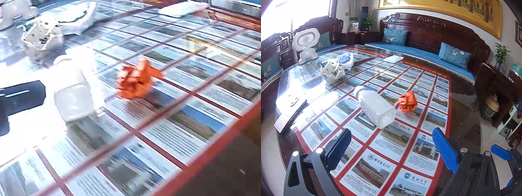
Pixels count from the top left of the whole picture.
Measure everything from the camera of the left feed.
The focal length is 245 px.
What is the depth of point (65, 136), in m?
0.289
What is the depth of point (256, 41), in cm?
46.6
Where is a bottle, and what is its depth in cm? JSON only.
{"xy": [74, 93], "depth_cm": 28.0}
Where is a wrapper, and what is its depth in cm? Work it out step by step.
Position in the image: (138, 81)
Edge pixels: (118, 96), (150, 64)
Apparent size = √((150 − 118)² + (96 − 64)²) = 45 px
Physical size ≈ 6.1 cm
Depth = focal length × physical size / apparent size = 245 × 6.1 / 45 = 33.2 cm
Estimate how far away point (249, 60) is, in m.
0.402
